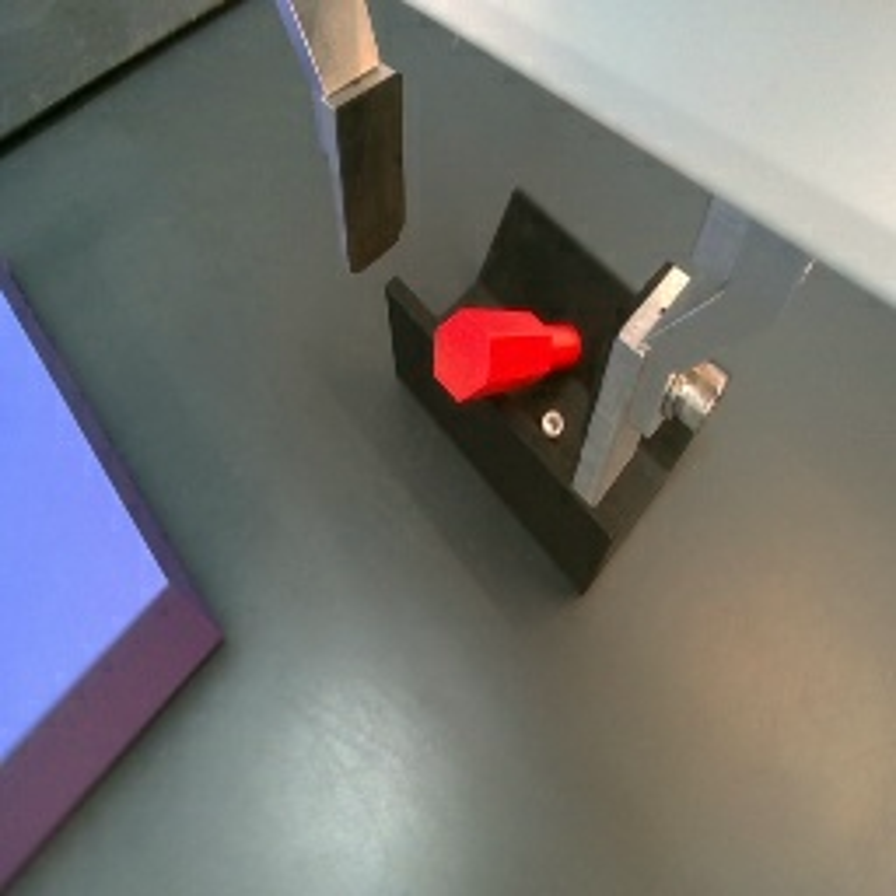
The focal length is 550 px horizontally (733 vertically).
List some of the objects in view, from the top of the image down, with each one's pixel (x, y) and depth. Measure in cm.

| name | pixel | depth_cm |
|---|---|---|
| red hexagonal peg | [481, 351] | 17.5 |
| black angled bracket | [530, 442] | 20.2 |
| blue purple box | [103, 624] | 17.4 |

